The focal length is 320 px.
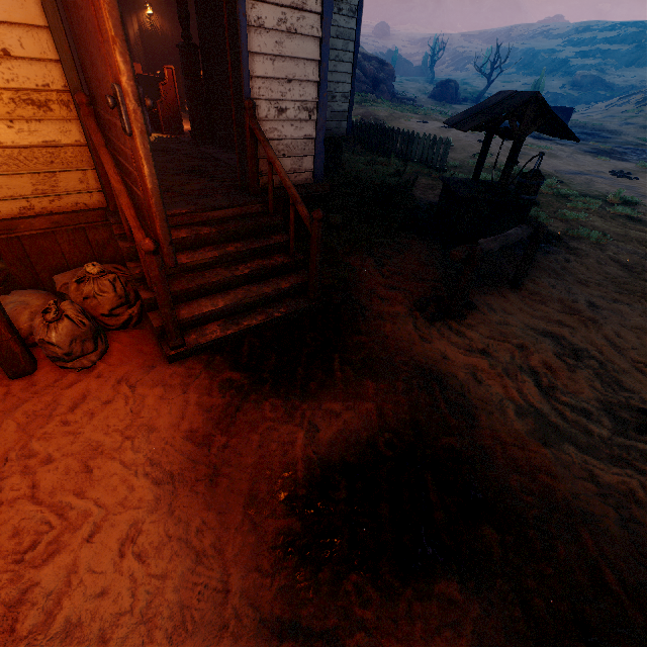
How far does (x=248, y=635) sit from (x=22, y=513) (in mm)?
1555

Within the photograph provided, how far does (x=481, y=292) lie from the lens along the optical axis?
4.57 m

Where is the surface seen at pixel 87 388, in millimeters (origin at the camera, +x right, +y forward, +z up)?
(-2018, 2766, -557)

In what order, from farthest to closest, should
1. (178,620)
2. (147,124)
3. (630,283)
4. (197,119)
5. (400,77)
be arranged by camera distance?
(400,77) → (197,119) → (630,283) → (147,124) → (178,620)

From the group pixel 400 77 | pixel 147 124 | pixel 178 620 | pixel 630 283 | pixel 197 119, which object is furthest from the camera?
pixel 400 77

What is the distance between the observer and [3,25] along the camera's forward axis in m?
2.53

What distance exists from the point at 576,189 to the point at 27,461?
14.0 metres

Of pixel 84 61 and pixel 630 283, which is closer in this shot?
pixel 84 61

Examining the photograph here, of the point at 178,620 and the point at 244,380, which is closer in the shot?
the point at 178,620

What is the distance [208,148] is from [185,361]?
561cm

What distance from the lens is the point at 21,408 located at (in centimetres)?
254

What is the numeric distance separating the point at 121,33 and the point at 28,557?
9.74 ft

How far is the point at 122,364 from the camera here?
3.04 meters

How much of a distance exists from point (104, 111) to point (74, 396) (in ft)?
7.74

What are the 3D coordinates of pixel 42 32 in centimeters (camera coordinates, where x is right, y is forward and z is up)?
(-231, 266, 239)

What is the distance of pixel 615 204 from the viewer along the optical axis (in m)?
8.54

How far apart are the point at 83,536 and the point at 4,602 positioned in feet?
1.24

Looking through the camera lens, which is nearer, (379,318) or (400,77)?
(379,318)

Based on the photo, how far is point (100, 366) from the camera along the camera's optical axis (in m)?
2.96

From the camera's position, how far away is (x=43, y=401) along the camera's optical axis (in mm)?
2637

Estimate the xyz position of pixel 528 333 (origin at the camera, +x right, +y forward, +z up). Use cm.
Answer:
(244, 386, -11)

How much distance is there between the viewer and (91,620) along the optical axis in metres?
1.62

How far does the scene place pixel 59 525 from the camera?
1944 millimetres
